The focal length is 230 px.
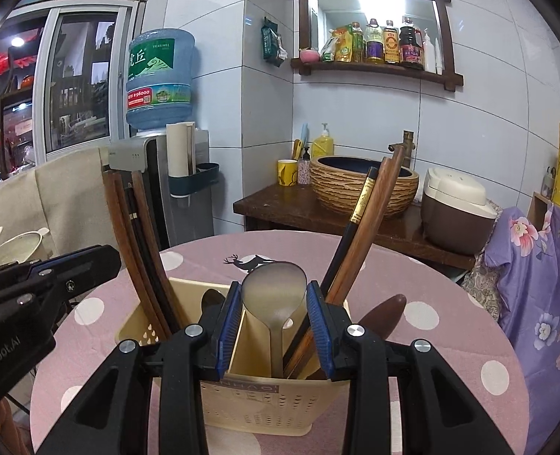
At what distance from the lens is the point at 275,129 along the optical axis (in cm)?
91.0

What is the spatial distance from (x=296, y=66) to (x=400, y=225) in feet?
2.69

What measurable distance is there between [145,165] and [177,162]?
0.10 m

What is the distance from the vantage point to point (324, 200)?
0.70 m

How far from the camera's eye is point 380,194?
0.444ft

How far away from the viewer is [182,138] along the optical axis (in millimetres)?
584

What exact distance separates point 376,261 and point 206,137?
0.72 m

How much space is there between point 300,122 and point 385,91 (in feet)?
1.41

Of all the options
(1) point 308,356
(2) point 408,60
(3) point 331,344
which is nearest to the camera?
(3) point 331,344

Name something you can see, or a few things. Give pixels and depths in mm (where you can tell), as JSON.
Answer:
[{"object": "dark wooden spoon bowl", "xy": [379, 313]}, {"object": "cream slotted utensil caddy", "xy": [260, 405], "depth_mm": 113}, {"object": "wooden stick", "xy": [367, 228], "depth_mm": 138}, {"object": "grey metal ladle", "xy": [274, 287], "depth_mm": 122}, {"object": "pink polka-dot tabletop", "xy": [441, 287], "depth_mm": 364}]

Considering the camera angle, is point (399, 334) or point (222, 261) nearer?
point (399, 334)

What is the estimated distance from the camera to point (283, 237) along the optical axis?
54.2 cm

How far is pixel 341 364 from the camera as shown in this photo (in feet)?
0.21

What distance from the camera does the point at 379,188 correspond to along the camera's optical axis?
136 millimetres

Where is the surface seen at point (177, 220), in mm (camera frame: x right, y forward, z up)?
(-366, 759, 27)

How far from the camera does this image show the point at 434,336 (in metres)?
0.26

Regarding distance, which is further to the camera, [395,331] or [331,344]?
[395,331]

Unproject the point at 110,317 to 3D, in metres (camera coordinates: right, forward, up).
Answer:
(-0.276, 0.275, -0.148)
